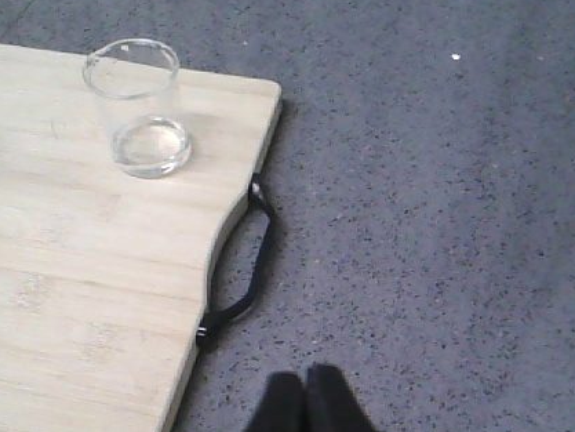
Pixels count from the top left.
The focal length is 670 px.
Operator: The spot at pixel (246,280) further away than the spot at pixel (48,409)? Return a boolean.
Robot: True
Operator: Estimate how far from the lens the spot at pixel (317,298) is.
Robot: Approximately 350 millimetres.
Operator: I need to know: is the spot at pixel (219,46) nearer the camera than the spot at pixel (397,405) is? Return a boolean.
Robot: False
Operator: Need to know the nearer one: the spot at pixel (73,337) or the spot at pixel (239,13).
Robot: The spot at pixel (73,337).
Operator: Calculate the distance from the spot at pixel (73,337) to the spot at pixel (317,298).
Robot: Approximately 120 millimetres.
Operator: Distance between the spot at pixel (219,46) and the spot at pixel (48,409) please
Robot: Approximately 298 millimetres.
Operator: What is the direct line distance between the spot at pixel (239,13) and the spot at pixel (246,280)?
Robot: Approximately 256 millimetres.
